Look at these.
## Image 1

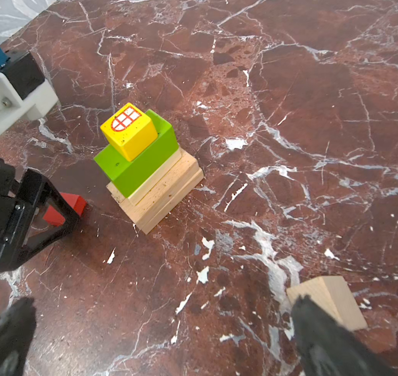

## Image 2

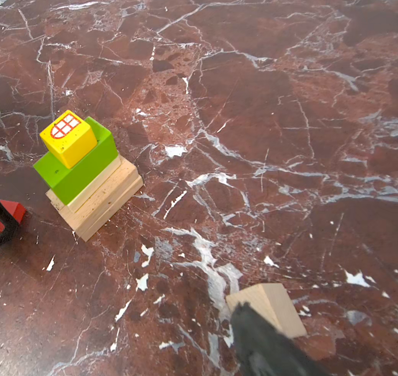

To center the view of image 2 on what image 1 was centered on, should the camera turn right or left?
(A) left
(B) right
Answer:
A
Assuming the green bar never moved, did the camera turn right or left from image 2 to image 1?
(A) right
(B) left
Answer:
B
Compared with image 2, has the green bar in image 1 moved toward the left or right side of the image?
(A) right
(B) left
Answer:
A
